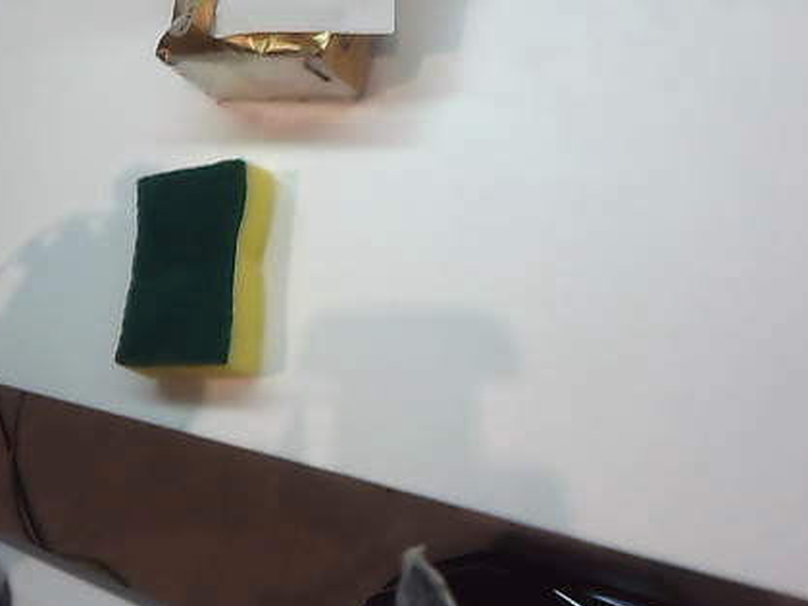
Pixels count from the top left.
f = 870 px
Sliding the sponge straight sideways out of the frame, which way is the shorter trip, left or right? Left.
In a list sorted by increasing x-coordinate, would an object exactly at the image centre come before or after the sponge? After.
